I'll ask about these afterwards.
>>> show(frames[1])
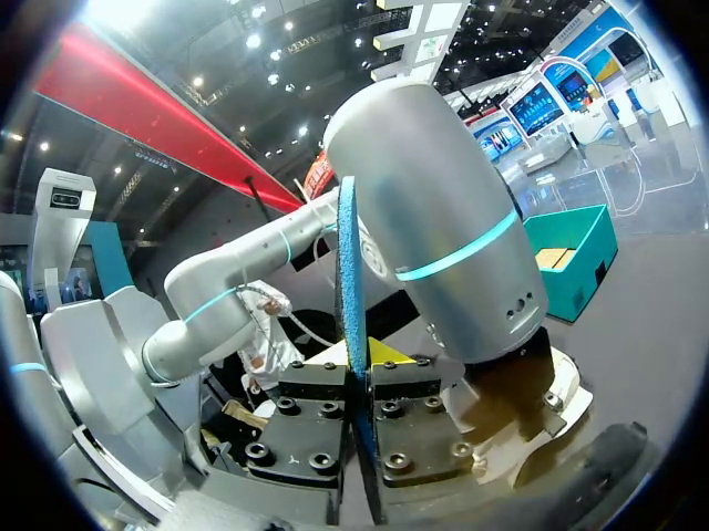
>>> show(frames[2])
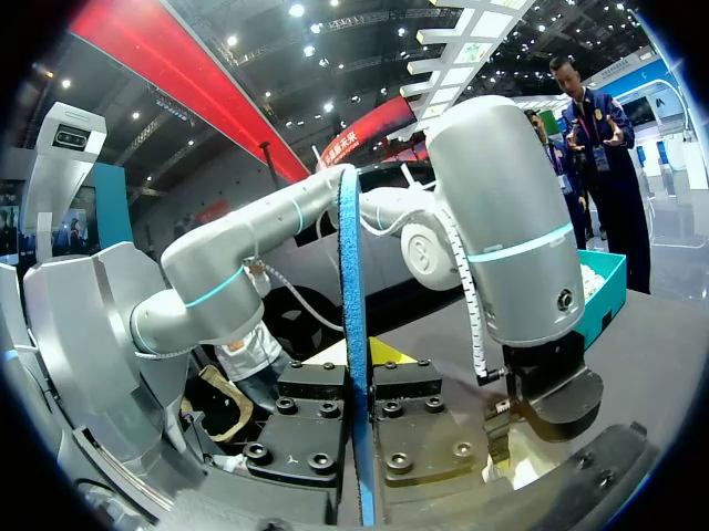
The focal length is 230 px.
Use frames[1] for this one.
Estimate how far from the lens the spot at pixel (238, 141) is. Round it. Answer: ~521 centimetres.
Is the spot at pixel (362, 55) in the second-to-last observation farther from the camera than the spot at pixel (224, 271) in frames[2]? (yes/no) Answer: Yes.
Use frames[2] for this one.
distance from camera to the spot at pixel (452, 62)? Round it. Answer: ~450 centimetres.
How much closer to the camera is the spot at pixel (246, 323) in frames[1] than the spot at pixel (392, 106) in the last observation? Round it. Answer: 503 centimetres.
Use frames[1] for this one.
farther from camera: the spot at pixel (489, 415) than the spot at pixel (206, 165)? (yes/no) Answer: No.
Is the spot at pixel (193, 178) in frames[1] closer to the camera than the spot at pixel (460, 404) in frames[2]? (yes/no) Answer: No.
